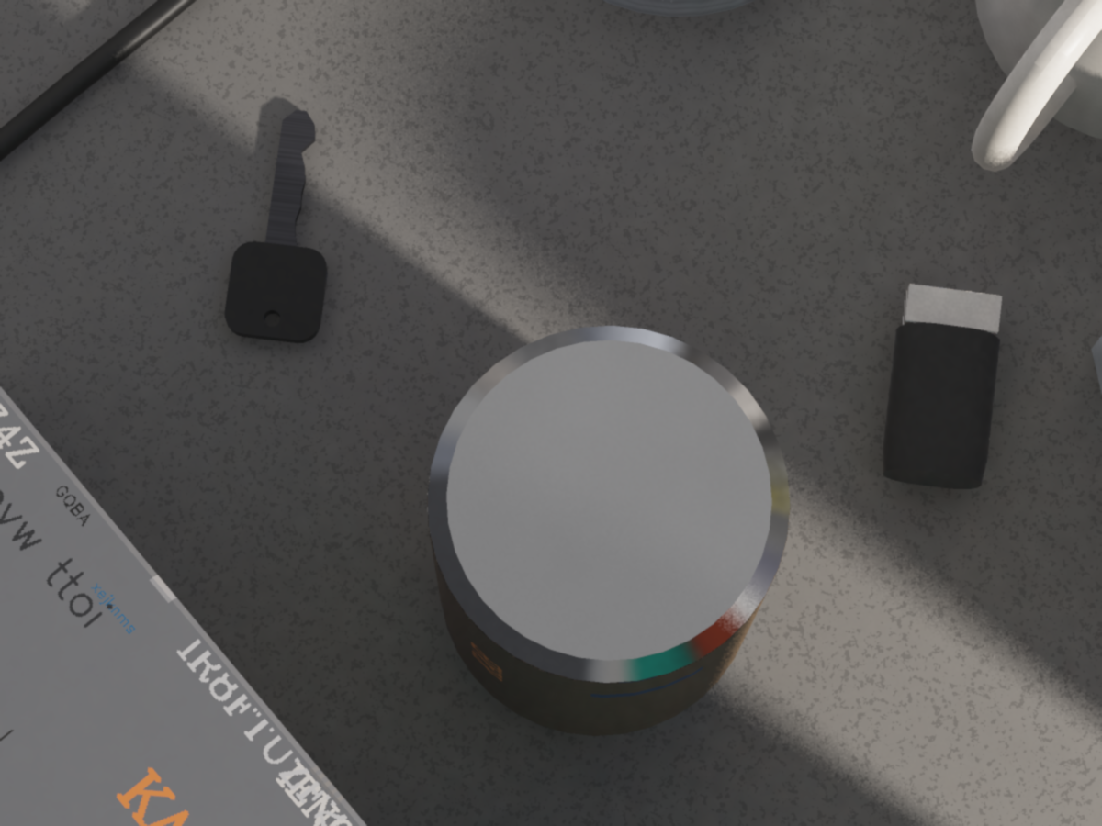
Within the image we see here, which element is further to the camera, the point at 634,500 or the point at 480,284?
the point at 480,284

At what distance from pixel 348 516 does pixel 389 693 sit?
0.043 meters

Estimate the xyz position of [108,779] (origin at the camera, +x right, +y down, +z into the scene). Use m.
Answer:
(-0.063, 0.052, 0.464)

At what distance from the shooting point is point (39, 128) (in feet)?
2.582

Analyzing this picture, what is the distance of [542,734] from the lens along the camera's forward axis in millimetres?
761

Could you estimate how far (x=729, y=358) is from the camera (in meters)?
0.780

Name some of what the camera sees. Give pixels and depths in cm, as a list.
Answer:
- can [605,527]: 66.0 cm

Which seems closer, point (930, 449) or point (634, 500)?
point (634, 500)

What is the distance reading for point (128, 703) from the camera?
0.466 metres

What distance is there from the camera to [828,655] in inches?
30.14

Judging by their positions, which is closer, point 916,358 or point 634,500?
point 634,500

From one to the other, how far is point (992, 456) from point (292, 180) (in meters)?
0.180

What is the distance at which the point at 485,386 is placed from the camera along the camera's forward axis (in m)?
0.667

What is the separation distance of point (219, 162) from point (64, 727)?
0.340 meters

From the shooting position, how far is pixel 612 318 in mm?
782

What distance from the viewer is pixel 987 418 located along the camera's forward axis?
2.500 ft

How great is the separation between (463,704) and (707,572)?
0.122 m

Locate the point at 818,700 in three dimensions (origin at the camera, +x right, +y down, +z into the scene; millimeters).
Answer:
(63, 67, 763)
